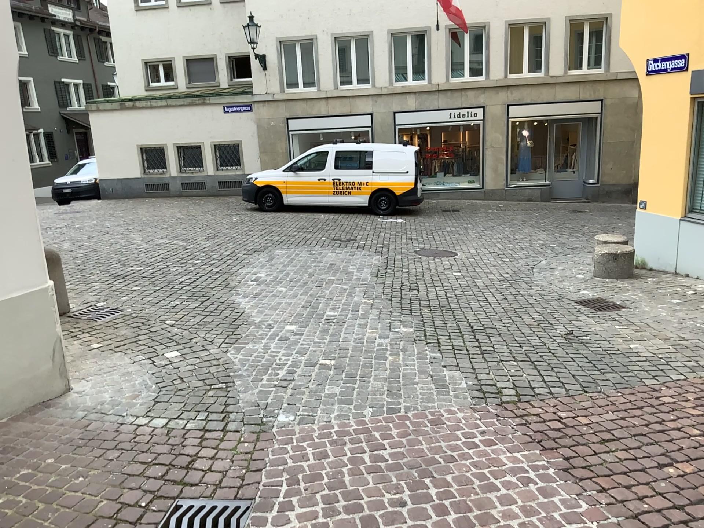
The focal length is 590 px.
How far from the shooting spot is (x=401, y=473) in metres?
2.94

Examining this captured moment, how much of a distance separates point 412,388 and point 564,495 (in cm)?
145

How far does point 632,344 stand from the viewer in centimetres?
489

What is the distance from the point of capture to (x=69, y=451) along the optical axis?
124 inches

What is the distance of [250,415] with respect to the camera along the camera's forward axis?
363 cm

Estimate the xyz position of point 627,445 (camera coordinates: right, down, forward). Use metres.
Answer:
(1.54, 0.99, 3.21)

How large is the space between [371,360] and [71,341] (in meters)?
2.49

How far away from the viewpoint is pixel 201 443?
10.8 ft

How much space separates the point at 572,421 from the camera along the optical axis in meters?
3.53

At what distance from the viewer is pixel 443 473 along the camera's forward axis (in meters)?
2.93

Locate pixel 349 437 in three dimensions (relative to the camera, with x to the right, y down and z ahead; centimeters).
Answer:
(2, 99, 335)

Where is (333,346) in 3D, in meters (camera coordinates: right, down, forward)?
(-0.11, 0.68, 4.82)

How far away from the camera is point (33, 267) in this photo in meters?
3.69

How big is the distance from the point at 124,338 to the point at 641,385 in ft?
13.2

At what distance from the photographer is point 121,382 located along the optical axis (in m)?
4.07

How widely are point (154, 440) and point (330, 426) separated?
1.01 metres

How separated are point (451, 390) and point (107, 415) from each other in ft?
7.29
